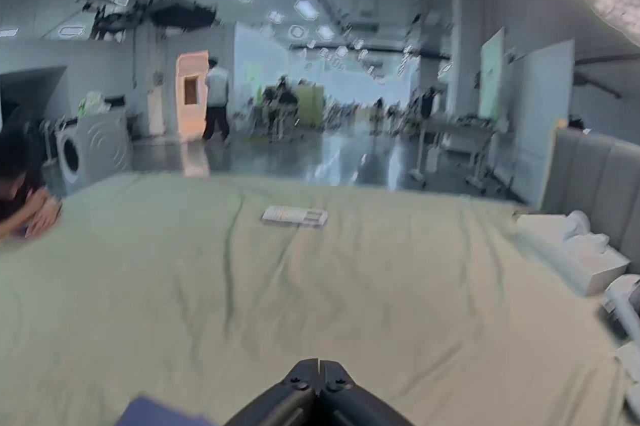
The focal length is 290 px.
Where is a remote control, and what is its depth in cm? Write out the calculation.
Location: (295, 215)
Endpoints: (263, 213), (326, 219)
Size in pixels = sqrt((326 - 263)^2 + (219 - 213)^2) = 63 px
True size ≈ 16.4 cm
Depth = focal length * true size / size in pixels = 290 * 16.4 / 63 = 75.5 cm
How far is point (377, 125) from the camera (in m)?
6.204
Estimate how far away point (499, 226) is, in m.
0.747
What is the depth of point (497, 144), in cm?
359.2
